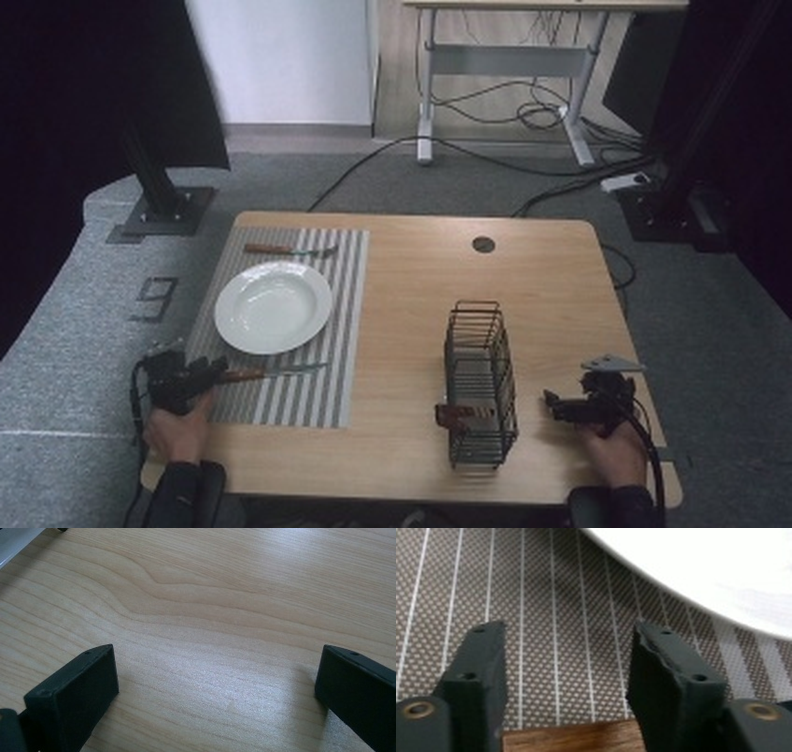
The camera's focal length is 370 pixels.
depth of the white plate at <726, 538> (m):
0.21
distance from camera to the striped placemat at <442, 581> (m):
0.13
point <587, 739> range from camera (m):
0.11
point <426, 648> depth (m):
0.11
